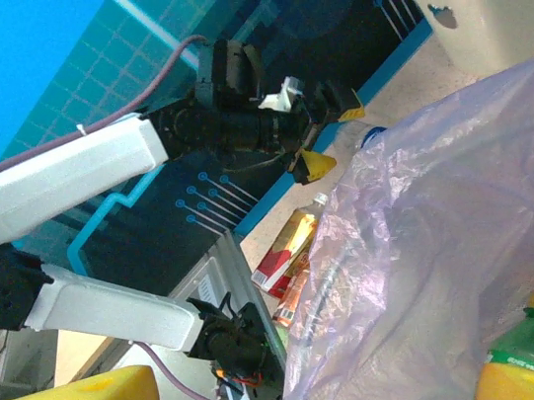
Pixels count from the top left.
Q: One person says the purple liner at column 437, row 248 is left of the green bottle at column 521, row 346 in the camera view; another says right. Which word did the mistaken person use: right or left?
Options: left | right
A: right
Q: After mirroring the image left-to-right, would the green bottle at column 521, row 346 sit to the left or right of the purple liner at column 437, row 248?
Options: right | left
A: left
